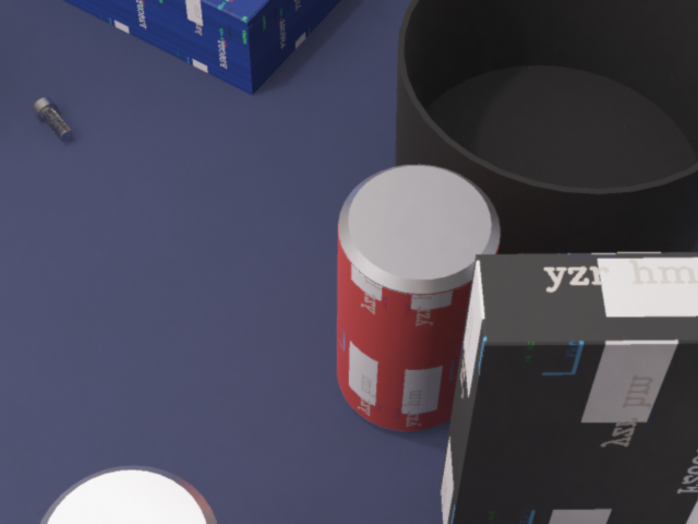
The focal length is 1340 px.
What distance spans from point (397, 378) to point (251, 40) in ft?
0.742

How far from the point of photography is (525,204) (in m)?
0.604

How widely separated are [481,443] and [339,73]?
31.7cm

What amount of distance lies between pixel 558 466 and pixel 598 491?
29 mm

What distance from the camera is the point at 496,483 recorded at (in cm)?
52.6

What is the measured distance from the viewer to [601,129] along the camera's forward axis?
732mm

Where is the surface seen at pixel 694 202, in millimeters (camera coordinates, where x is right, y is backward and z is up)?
(159, -625, 27)

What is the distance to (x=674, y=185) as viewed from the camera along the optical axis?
59.8cm

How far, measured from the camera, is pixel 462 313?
21.72 inches

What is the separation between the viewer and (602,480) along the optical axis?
527mm

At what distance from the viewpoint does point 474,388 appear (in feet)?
1.548

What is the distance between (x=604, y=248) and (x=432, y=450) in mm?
123

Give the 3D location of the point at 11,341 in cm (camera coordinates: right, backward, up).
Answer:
(-16.5, -65.3, -3.9)

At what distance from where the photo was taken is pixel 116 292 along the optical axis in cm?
67.1

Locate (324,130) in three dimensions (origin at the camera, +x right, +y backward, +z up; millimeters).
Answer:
(-13, -734, 72)

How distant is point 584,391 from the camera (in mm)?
469
